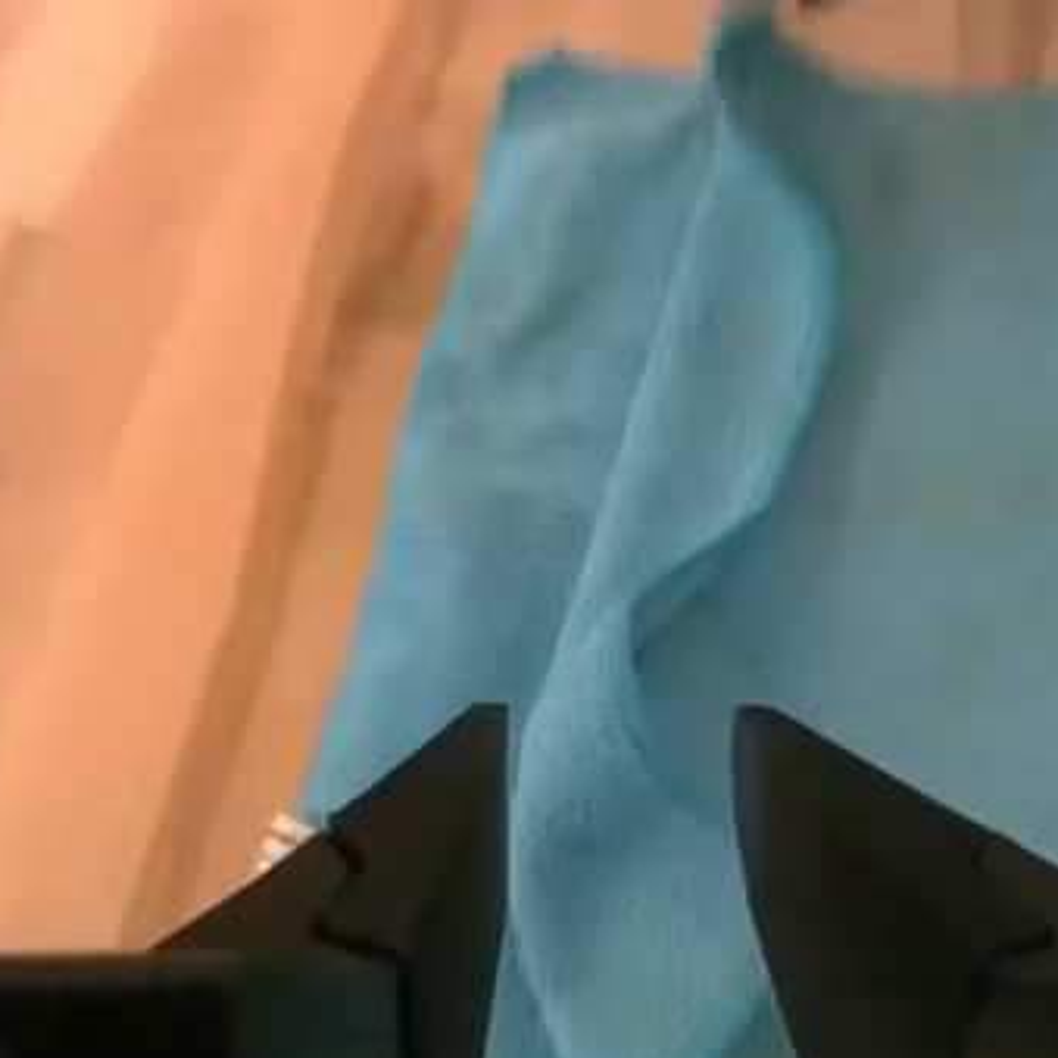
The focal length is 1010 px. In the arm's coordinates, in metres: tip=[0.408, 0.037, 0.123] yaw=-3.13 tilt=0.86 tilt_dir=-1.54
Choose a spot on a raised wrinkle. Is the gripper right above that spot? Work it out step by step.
Raised wrinkle: at (685, 469)
Where the gripper would land: (599, 931)
Error right in the picture ≈ 0.025 m
Error up in the picture ≈ 0.107 m
Picture right, in the arm's axes = (cos(yaw), sin(yaw)) = (cos(-3.13), sin(-3.13)) = (-1.000, -0.012)
Picture up, in the arm's axes = (-sin(yaw), cos(yaw)) = (0.012, -1.000)
Move = error right · picture right + error up · picture up = 0.025 · (-1.000, -0.012) + 0.107 · (0.012, -1.000) = (-0.024, -0.107) m
New position = tip + move = (0.408, 0.037) + (-0.024, -0.107) = (0.384, -0.070) m
Length of the move = √((-0.024)² + (-0.107)²) = 0.110 m
Lined up (within 0.02 m)? 0.110 ≥ 0.02, so no
